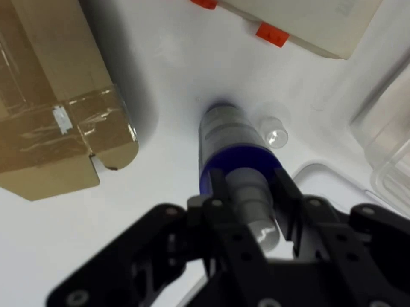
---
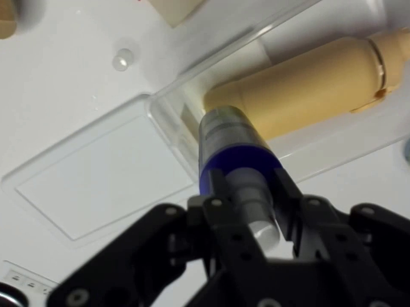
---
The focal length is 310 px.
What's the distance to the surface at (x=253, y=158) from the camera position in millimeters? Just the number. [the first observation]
170
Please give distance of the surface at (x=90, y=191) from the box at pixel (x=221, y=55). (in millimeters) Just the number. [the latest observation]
331
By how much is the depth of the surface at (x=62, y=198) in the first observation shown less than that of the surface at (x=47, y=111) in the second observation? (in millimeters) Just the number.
124
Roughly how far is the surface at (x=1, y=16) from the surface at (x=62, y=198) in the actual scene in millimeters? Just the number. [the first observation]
200
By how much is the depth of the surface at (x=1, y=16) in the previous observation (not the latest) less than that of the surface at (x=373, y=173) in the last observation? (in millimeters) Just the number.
320
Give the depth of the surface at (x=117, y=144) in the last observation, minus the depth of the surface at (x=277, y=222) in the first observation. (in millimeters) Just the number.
347
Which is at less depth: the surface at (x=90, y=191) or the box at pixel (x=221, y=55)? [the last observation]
box at pixel (x=221, y=55)
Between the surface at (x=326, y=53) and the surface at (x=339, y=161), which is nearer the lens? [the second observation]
surface at (x=326, y=53)
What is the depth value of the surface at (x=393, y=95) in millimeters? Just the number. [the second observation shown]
470
